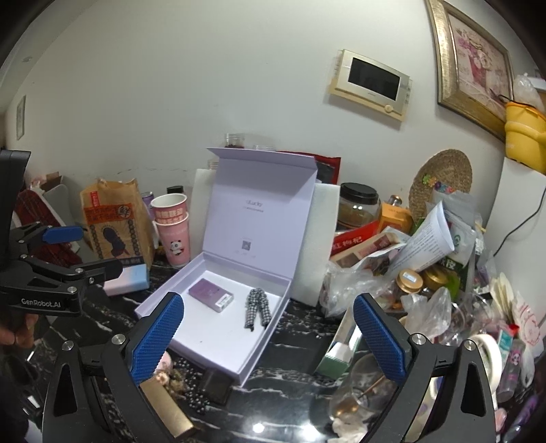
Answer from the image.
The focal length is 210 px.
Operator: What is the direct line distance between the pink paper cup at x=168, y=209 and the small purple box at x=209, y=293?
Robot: 20 cm
